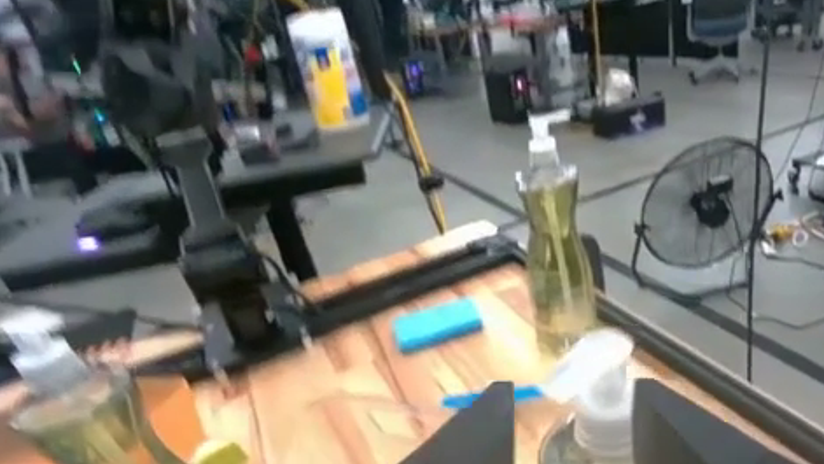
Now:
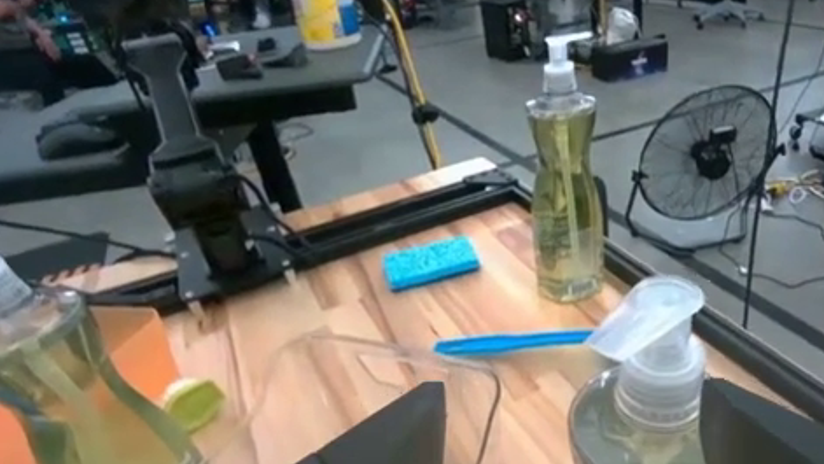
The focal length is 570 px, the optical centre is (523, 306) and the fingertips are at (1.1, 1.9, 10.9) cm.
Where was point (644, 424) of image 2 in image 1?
[600, 454]
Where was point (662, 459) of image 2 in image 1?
out of view
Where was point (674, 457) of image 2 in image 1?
out of view
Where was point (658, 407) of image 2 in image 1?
[609, 438]
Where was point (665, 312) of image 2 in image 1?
[604, 356]
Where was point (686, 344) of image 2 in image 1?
[624, 382]
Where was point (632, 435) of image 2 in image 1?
out of view
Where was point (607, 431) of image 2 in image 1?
out of view
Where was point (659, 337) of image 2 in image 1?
[601, 378]
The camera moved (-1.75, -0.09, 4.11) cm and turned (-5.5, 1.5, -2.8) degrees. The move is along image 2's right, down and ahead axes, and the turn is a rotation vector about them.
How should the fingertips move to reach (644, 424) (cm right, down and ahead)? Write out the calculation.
Match in image 1: (600, 454)
Lens distortion: small
Without the rotation = (600, 454) rotated by (5.5, -1.5, 2.8) degrees = (578, 400)
Disparity in x = 578 − 644 = -66 px
Pixels from centre = 578 − 523 = 55 px
Depth = (focal length × move right − pixels from centre × move ahead) ÷ disparity = (570 × (-1.75) − 55 × 4.11) ÷ (-66) = (-997.5 − 226.05) ÷ (-66) = -1223.55 ÷ (-66) = 18.5 cm
Right of the camera = (x − centre x) × depth ÷ focal length = (644 − 523) × 18.5 ÷ 570 = 3.9 cm
Down from the camera = (y − centre y) × depth ÷ focal length = (424 − 306) × 18.5 ÷ 570 = 3.8 cm
From the fingertips = (right, down, depth) − fingertips = (3.9, 3.8, 18.5) − (1.1, 1.9, 10.9) = (2.8, 1.9, 7.6) cm
Between the fingers? no
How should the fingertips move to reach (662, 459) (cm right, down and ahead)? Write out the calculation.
Match in image 1: out of view, so can't triangulate
Depth by eye ≈ 17.9 cm
Right of the camera = (x − centre x) × depth ÷ focal length = (662 − 523) × 17.9 ÷ 570 = 4.4 cm
Down from the camera = (y − centre y) × depth ÷ focal length = (459 − 306) × 17.9 ÷ 570 = 4.8 cm
From the fingertips = (right, down, depth) − fingertips = (4.4, 4.8, 17.9) − (1.1, 1.9, 10.9) = (3.3, 2.9, 7.0) cm
Between the fingers? no
